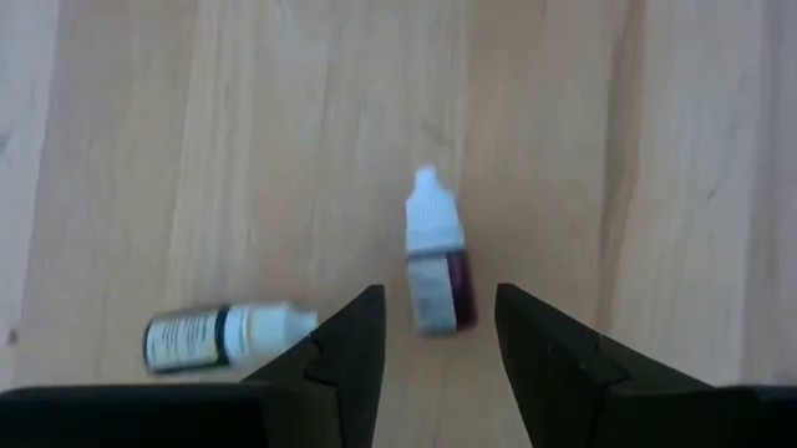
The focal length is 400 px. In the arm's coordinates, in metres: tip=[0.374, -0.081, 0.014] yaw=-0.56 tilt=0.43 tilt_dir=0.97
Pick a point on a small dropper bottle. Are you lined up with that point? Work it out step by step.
Small dropper bottle: pixel (435, 269)
Spot straight below the gripper: (437, 297)
Offset right in the picture ~ 0.000 m
Offset up in the picture ~ 0.008 m
Picture right, in the arm's axes = (cos(yaw), sin(yaw)) = (cos(-0.56), sin(-0.56)) = (0.847, -0.531)
Picture up, in the arm's axes = (-sin(yaw), cos(yaw)) = (0.531, 0.847)
Move = offset right * picture right + offset up * picture up = 0.000 * (0.847, -0.531) + 0.008 * (0.531, 0.847) = (0.004, 0.007) m
Target = tip + move = (0.374, -0.081) + (0.004, 0.007) = (0.378, -0.074) m
Distance to move = sqrt(0.004**2 + 0.007**2) = 0.008 m
Lined up (within 0.02 m)? 0.008 < 0.02, so yes
